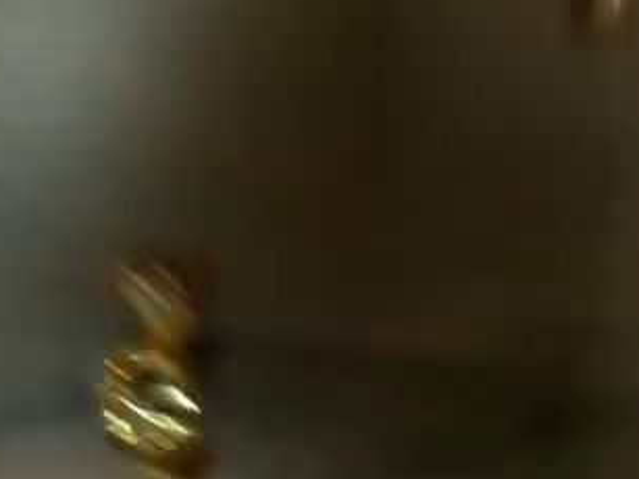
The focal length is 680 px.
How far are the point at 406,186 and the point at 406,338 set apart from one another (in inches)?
1.27

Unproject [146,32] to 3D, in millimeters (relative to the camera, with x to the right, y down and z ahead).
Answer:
(-33, -39, 130)

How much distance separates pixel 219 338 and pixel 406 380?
4.2 cm

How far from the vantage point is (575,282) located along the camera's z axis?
150 millimetres

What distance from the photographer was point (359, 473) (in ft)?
0.497

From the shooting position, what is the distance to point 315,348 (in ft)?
0.475

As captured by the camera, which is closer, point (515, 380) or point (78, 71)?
point (78, 71)

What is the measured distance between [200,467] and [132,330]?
0.115 ft

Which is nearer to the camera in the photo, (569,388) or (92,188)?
(92,188)

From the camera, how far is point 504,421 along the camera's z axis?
0.503 ft

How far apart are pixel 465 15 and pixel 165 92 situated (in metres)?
0.059

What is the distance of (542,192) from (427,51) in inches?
1.45

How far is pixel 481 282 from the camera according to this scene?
0.147 meters

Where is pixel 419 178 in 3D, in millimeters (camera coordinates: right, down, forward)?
(19, -12, 141)

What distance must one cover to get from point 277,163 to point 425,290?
4.1 cm

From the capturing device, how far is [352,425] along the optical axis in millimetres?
149

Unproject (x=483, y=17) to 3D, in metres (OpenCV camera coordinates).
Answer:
(0.030, -0.041, 0.137)

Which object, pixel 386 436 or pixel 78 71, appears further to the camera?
pixel 386 436

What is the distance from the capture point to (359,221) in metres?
0.141

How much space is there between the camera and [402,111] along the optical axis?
0.454ft

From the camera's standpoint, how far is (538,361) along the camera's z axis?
0.152 m
